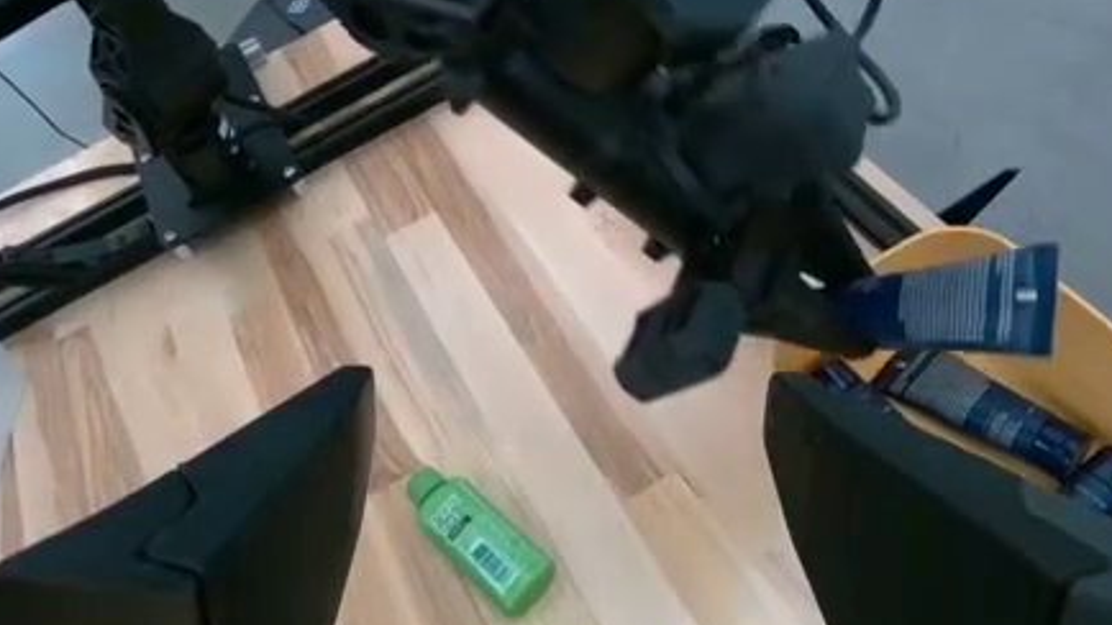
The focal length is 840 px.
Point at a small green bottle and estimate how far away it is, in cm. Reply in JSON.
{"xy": [495, 554], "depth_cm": 45.2}
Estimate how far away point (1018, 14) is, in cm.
179.7
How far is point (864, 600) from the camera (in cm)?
8.3
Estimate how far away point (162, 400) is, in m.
0.600
